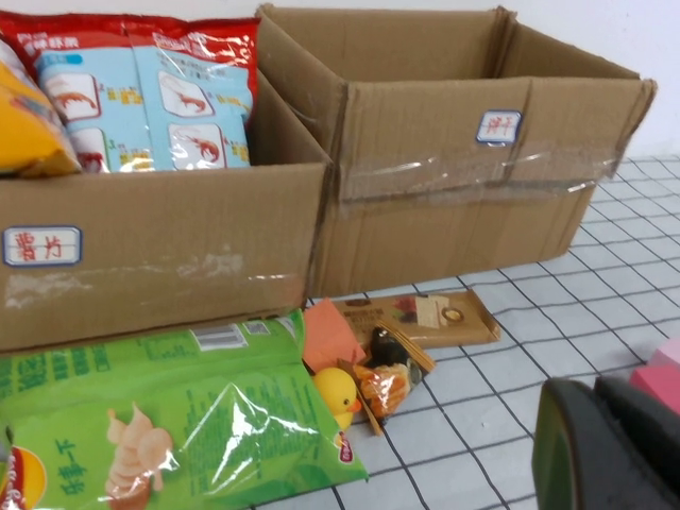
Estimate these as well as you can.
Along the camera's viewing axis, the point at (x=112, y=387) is 13 inches out.
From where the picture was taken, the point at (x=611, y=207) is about 30 inches away.
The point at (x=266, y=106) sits 19 inches from the camera.
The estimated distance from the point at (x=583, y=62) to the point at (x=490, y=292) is 9 inches.
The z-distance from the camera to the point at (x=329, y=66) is 23 inches.
